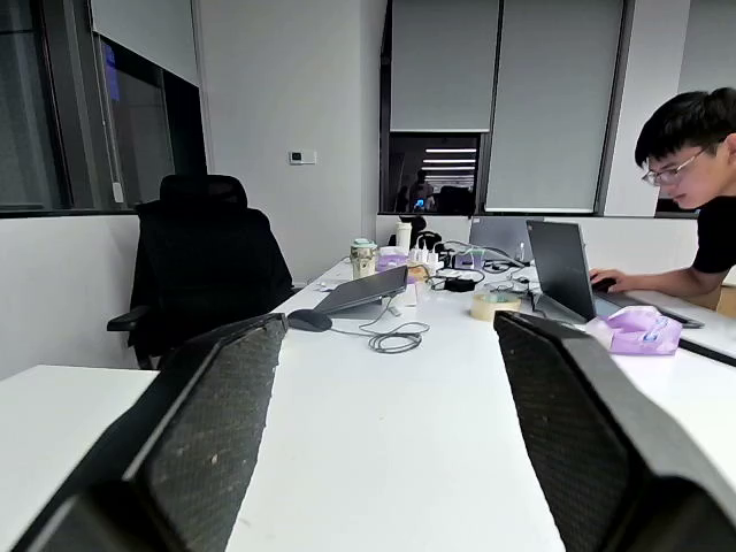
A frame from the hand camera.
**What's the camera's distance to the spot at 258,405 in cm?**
roughly 8.3 cm

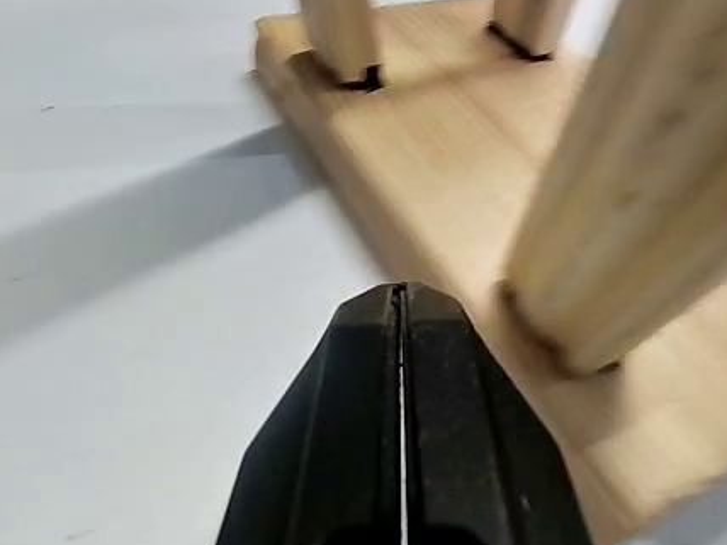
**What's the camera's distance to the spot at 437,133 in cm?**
roughly 19.1 cm

